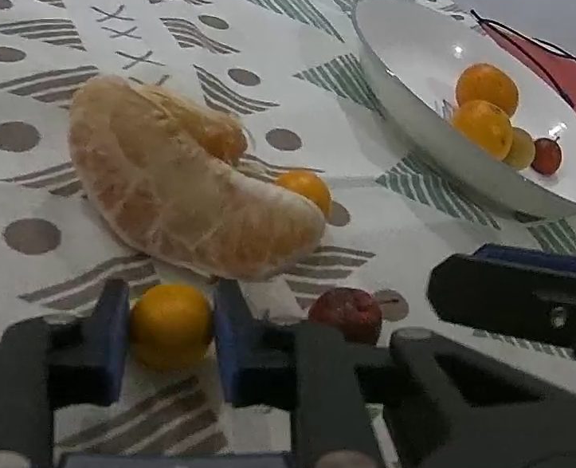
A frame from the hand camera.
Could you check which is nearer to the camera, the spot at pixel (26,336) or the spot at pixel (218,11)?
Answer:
The spot at pixel (26,336)
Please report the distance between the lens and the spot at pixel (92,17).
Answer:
Approx. 27.2 cm
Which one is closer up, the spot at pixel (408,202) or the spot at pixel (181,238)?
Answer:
The spot at pixel (181,238)
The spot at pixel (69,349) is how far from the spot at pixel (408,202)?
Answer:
Approx. 21.0 cm
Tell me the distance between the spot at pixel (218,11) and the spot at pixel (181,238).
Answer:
Approx. 20.0 cm
